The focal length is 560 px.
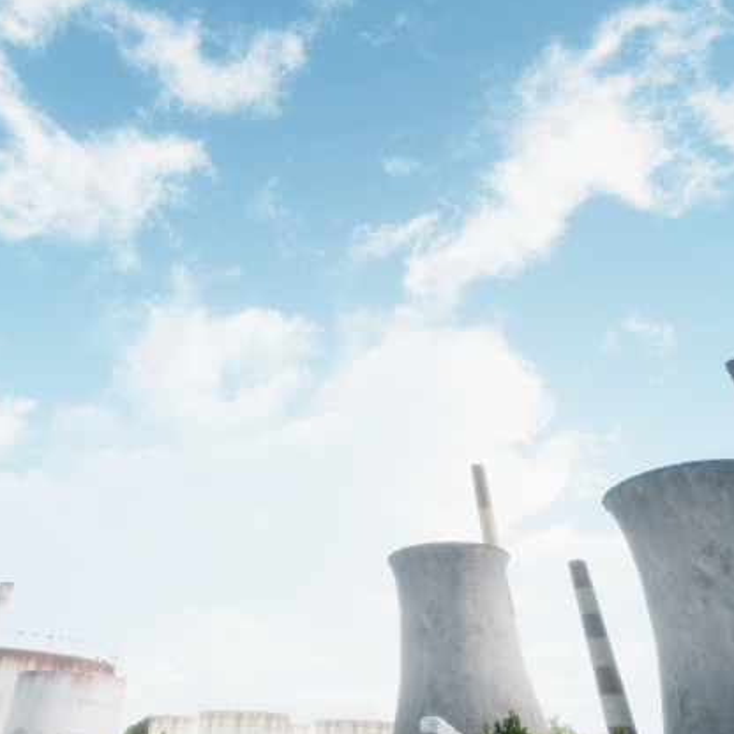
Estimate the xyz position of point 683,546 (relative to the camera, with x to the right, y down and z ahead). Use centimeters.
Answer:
(4147, 2302, 8669)

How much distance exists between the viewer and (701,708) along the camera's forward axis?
257ft

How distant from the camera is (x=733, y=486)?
286 ft

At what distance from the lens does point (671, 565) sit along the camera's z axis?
287 feet

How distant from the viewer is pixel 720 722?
7611 cm

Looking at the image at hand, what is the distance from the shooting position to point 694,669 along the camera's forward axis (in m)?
80.8

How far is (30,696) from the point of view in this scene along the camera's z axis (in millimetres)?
65034

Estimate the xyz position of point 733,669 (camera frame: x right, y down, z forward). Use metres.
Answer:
(41.58, 34.36, 77.68)

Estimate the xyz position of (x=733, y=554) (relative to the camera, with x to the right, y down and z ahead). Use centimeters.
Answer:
(4577, 2298, 8347)

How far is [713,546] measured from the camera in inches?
3337

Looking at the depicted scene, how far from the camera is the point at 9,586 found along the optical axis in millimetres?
65499

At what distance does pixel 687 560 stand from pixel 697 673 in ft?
43.0

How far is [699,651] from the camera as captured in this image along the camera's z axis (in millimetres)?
81152
